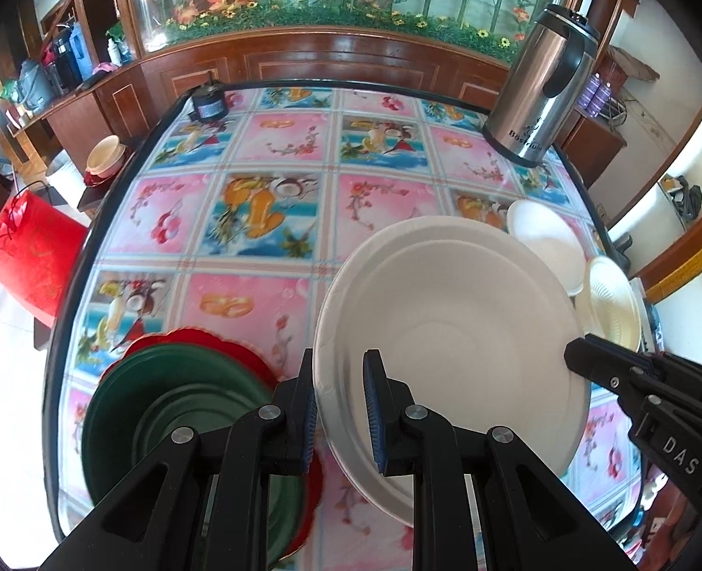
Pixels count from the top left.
<question>what is distance of the spot at pixel (x=353, y=319) to the camera</question>
<answer>About 4.8 inches</answer>
<question>Is the spot at pixel (x=457, y=152) nearer to the camera than the spot at pixel (x=486, y=339), or the other way round?</question>
<answer>The spot at pixel (x=486, y=339)</answer>
<question>From this vantage point, how far off is the spot at pixel (x=120, y=190)?</question>
<answer>About 11.7 inches</answer>
<question>Would you say the spot at pixel (x=105, y=296) lies more than 4 inches from where the camera is?</question>
<answer>Yep</answer>
<question>Give the 3D distance separating the spot at pixel (x=344, y=441) and the spot at pixel (x=105, y=296).</question>
<answer>About 12.3 inches</answer>
